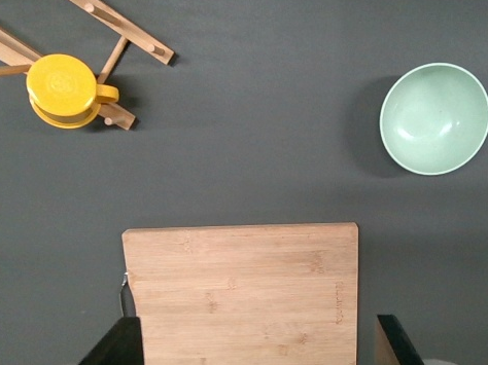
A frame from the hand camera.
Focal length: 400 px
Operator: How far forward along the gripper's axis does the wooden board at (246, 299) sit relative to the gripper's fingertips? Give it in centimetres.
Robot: 40.7 cm
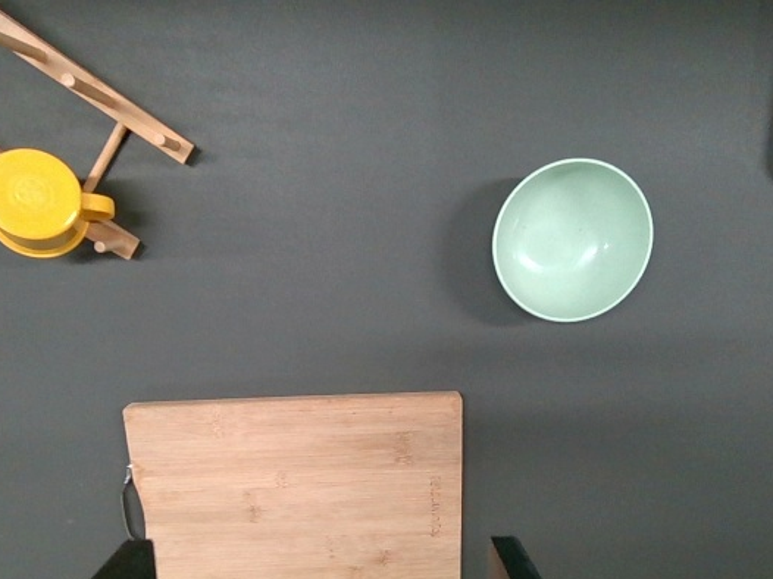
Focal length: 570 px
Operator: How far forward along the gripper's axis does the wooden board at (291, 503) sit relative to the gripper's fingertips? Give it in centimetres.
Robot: 40.7 cm
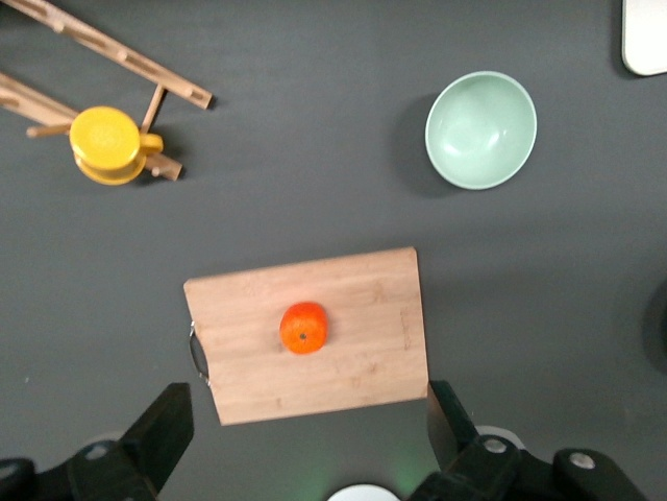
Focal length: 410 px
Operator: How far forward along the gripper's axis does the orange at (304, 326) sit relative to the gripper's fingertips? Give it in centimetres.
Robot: 36.2 cm
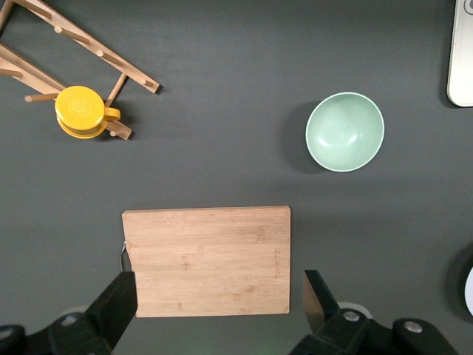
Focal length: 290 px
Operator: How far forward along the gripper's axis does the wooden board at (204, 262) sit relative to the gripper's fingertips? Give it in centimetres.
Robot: 41.0 cm
